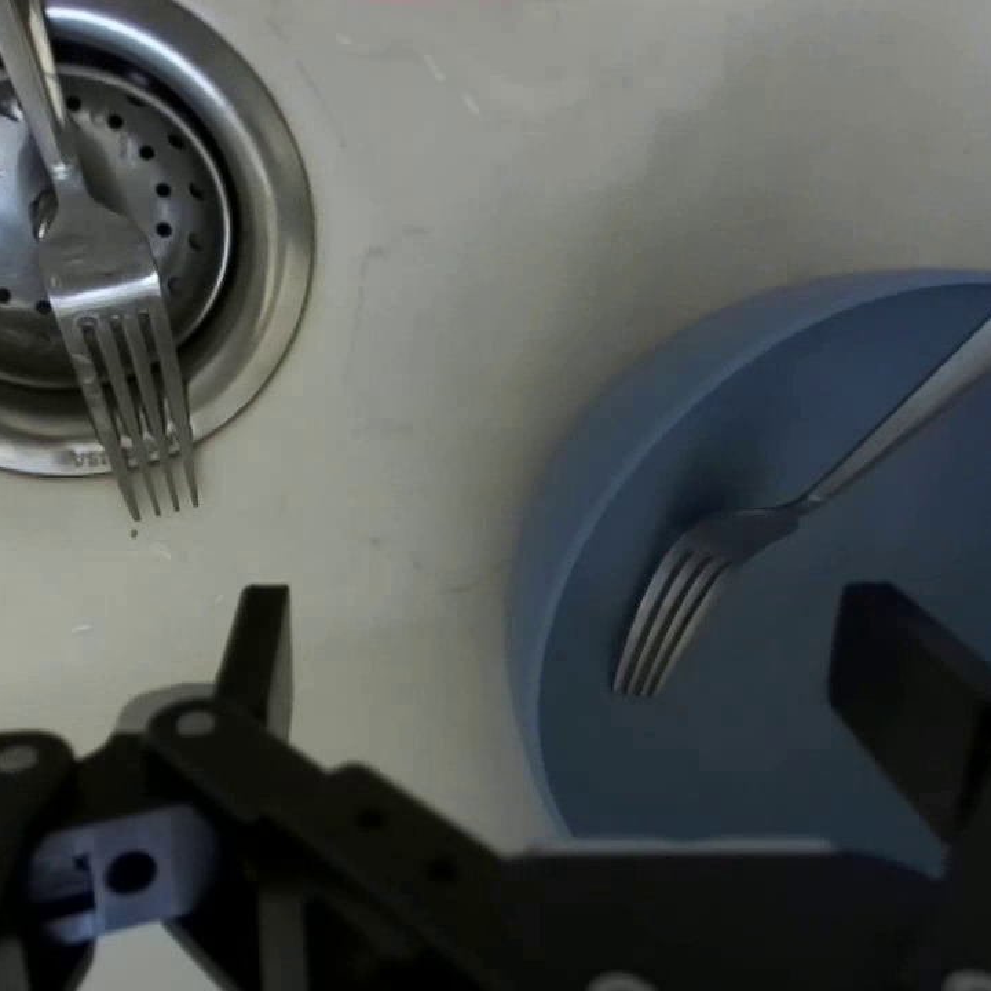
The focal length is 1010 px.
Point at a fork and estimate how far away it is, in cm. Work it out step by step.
Location: (97, 259)
Endpoints: (42, 268), (143, 235)
Apparent span = sqrt((143 - 42)^2 + (268 - 235)^2) = 106 px
Actual span ≈ 2.4 cm
Depth = focal length * actual span / apparent span = 1010 * 2.4 / 106 = 22.9 cm
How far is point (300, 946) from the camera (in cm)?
9.9
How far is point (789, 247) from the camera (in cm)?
27.6
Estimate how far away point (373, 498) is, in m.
0.28
